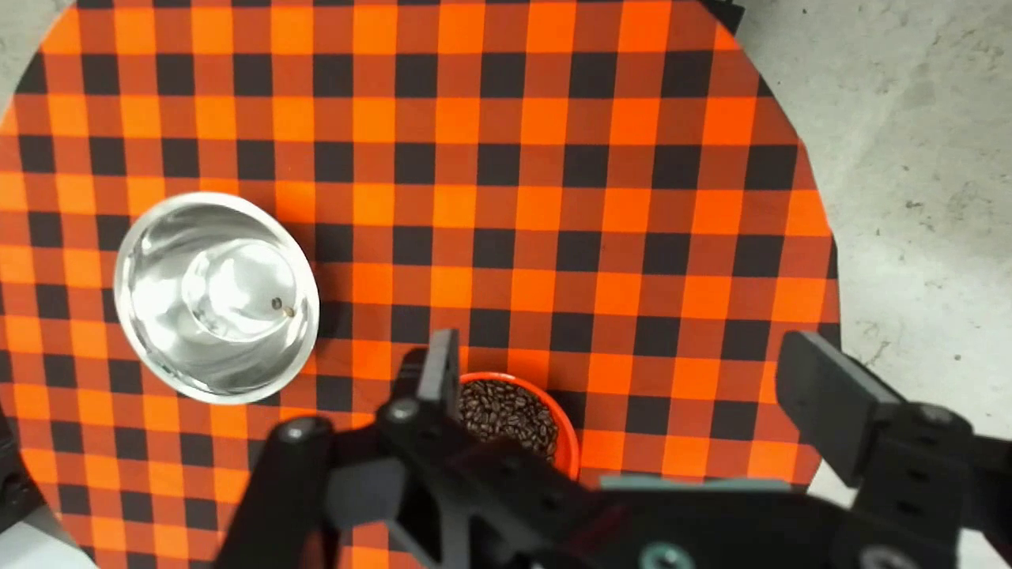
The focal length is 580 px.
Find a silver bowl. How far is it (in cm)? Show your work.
Pixel: (170, 317)
Endpoints: (144, 213), (288, 383)
Span in pixels = sqrt((288 - 144)**2 + (383 - 213)**2) = 223 px
Physical span ~ 20.1 cm
Depth = focal length * physical span / span in pixels = 580 * 20.1 / 223 = 52.3 cm
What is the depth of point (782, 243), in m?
0.527
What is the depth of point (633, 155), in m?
0.529
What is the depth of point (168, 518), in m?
0.678
